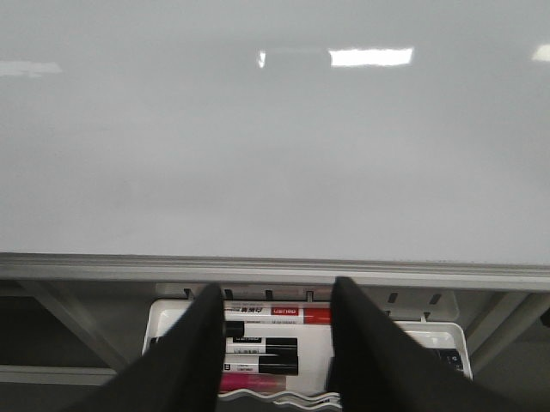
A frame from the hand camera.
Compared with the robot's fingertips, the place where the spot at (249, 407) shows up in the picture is lower.
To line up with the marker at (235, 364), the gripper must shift left.
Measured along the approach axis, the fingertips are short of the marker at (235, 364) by 8.7 inches.
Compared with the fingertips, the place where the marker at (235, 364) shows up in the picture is lower.
